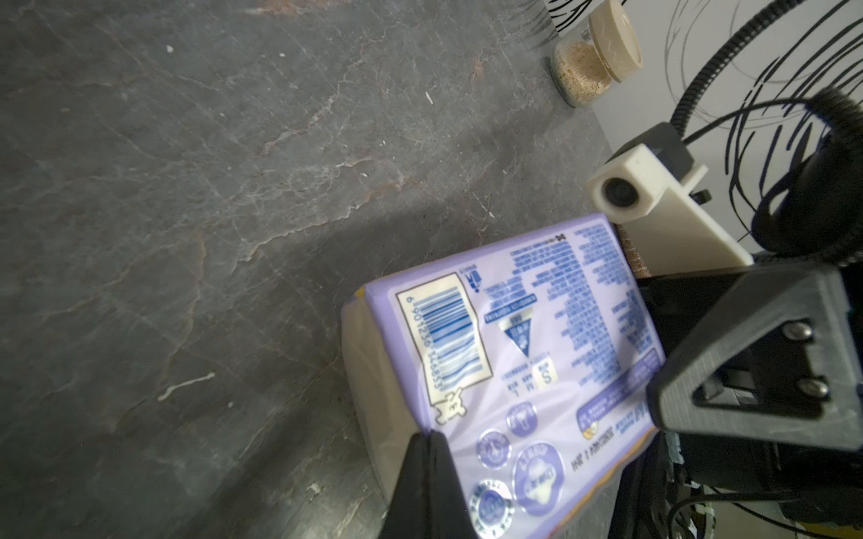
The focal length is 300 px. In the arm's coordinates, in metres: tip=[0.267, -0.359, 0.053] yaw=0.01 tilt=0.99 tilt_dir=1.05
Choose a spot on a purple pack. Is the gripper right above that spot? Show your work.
Purple pack: at (501, 346)
Going straight down, the gripper lands at: (428, 443)
Error right in the image: about 0.018 m
Error up in the image: about 0.028 m
Image right, in the arm's axes = (cos(yaw), sin(yaw)) = (cos(0.01), sin(0.01)) = (1.000, 0.010)
Image up, in the arm's axes = (-sin(yaw), cos(yaw)) = (-0.010, 1.000)
Move = error right * image right + error up * image up = 0.018 * (1.000, 0.010) + 0.028 * (-0.010, 1.000) = (0.018, 0.028) m
Target = tip + move = (0.267, -0.359) + (0.018, 0.028) = (0.285, -0.331) m
Distance to move = sqrt(0.018^2 + 0.028^2) = 0.033 m
Lined up (within 0.02 m)? 0.033 >= 0.02, so no
